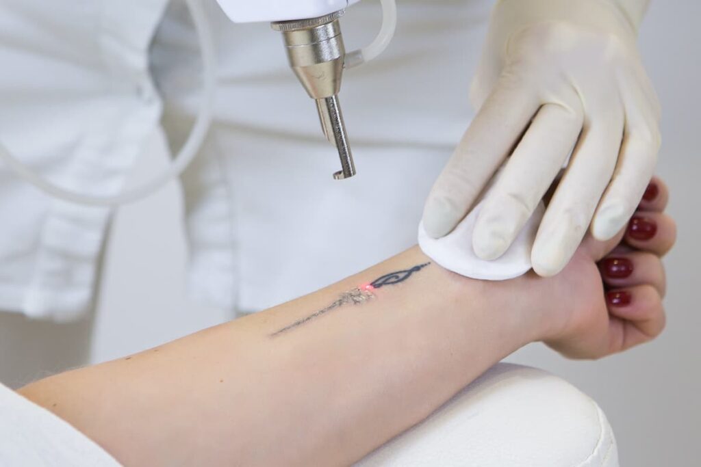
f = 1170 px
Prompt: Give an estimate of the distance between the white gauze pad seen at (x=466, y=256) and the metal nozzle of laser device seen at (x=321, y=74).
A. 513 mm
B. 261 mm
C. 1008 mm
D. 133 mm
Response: D.

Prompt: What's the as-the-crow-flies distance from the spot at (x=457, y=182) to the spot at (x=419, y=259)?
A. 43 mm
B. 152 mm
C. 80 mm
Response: A.

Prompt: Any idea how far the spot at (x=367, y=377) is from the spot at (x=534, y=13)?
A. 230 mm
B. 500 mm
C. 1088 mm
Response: A.

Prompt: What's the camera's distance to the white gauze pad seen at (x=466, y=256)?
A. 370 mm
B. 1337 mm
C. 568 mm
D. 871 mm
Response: C.

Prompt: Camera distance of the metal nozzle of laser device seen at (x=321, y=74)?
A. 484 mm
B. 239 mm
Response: A.

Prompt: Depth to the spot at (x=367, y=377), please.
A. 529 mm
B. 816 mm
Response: A.

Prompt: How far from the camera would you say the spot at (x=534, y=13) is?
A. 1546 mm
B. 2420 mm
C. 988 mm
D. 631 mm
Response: D.

